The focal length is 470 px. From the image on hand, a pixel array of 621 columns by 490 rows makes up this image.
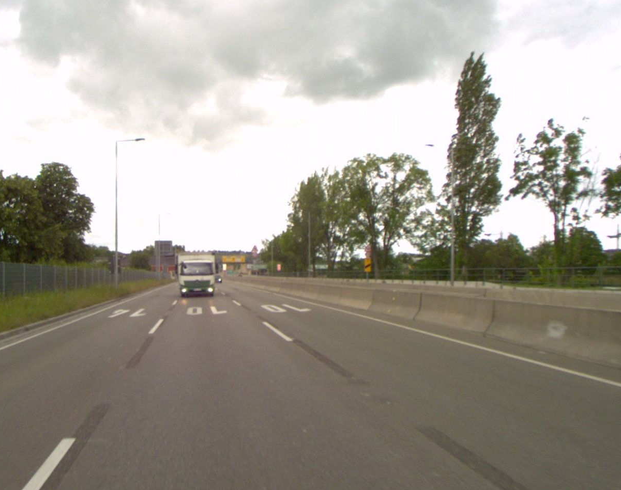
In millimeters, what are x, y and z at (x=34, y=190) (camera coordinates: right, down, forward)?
(-27057, -5532, 41436)

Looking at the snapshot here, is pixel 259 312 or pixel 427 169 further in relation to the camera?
pixel 427 169

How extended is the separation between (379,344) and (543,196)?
3290 centimetres

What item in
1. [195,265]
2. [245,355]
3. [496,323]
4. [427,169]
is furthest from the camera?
[427,169]

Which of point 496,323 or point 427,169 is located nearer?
point 496,323

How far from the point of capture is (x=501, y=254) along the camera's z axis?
4993 cm

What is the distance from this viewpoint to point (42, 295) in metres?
20.3

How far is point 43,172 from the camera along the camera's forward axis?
46.3 metres

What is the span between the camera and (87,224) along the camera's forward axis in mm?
47365

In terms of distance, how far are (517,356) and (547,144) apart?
33081 millimetres

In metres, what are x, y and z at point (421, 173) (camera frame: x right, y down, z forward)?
(11.86, -8.29, 61.20)

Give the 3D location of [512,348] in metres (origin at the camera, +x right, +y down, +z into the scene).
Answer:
(3.67, 2.04, 10.18)

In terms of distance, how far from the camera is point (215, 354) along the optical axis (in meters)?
9.28

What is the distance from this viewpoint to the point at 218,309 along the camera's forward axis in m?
20.6

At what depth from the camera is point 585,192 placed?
3762 centimetres

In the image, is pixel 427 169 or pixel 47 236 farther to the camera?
pixel 427 169

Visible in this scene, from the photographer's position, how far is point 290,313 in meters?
18.4

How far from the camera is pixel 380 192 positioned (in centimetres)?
6463

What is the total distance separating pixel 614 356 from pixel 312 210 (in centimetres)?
7330

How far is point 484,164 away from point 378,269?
23.4 meters

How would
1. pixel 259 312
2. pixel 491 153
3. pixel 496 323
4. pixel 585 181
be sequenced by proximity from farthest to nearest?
1. pixel 491 153
2. pixel 585 181
3. pixel 259 312
4. pixel 496 323

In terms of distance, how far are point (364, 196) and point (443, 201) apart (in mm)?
11704

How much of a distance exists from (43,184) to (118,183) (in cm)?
1950
